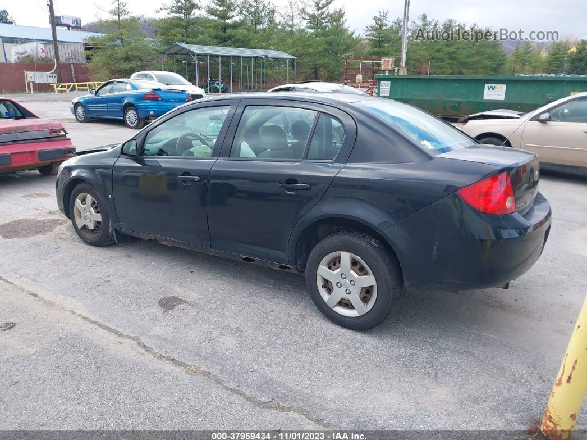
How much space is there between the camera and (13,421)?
263cm

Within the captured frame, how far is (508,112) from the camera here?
9.98 metres

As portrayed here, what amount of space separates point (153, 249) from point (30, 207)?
280cm

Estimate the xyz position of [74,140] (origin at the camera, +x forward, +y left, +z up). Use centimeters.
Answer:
(1241, 555, 200)

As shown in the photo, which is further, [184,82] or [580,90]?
[184,82]

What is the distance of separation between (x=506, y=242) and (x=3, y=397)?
312 cm

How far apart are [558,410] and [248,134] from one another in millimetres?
2841

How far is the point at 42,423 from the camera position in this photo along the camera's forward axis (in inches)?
103

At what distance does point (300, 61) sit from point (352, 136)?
43.9m

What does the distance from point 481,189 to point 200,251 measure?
242 cm

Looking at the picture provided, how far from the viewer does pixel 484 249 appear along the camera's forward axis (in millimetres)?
3024

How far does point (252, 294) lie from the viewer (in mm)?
4160

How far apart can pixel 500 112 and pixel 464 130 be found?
150 cm

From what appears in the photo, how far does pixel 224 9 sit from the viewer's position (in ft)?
142

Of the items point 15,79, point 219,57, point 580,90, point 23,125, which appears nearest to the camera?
point 23,125

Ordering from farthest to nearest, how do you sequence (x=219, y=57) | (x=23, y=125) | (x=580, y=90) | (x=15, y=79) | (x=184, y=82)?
(x=15, y=79) → (x=219, y=57) → (x=184, y=82) → (x=580, y=90) → (x=23, y=125)

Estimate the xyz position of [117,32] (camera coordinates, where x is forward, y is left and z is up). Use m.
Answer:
(41.14, 14.76, 15.72)

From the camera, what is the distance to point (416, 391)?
9.45ft

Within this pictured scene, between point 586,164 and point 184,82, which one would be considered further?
point 184,82

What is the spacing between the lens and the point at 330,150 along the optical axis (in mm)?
3592

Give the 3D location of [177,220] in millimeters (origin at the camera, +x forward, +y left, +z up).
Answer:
(4349, 1032, 0)

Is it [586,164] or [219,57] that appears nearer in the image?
[586,164]

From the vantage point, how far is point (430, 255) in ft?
10.3
